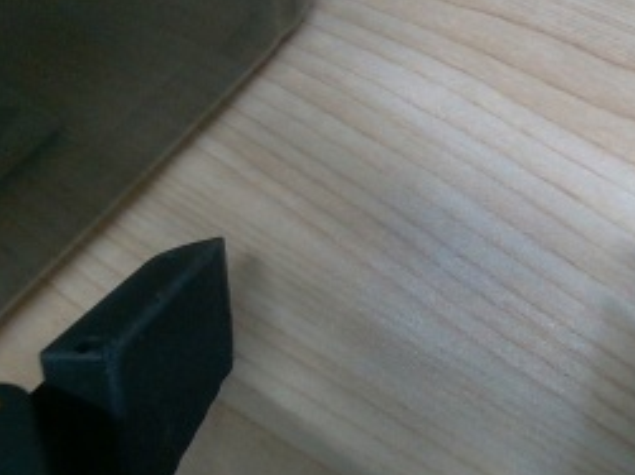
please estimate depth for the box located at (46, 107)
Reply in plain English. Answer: Roughly 0.095 metres.
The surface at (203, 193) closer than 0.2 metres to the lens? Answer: Yes.
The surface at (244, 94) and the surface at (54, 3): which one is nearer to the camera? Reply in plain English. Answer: The surface at (54, 3) is closest.
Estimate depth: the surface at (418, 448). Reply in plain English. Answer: Maybe 0.091 metres.
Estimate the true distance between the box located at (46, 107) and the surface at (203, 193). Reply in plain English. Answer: Around 0.035 metres, point to point.
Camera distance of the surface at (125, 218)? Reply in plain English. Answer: 0.121 metres from the camera.
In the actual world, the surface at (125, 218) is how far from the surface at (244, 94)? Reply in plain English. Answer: That's roughly 0.040 metres.
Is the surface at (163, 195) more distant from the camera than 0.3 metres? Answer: No.
